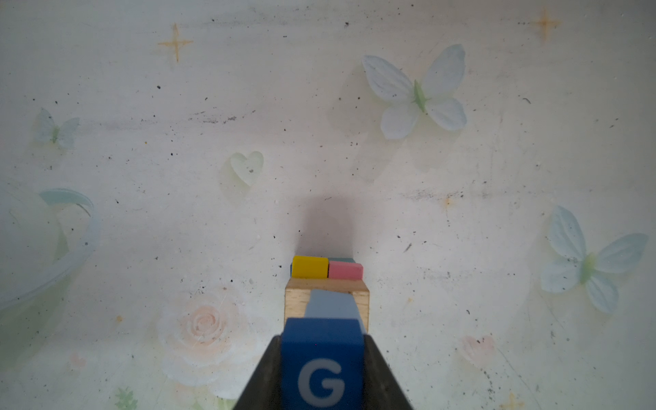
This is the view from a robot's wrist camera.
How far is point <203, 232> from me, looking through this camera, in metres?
About 0.235 metres from the camera.
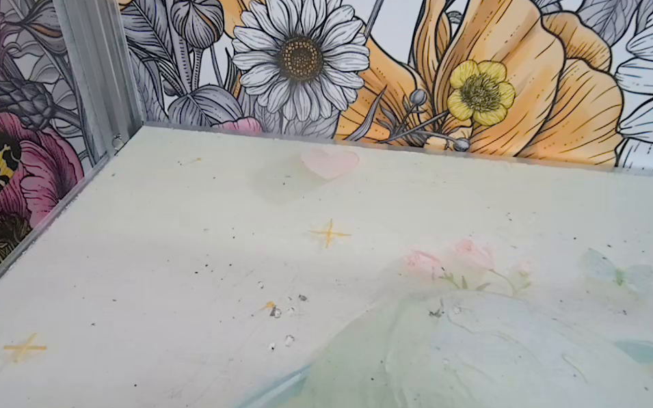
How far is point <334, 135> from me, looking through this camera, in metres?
About 0.481 metres from the camera.
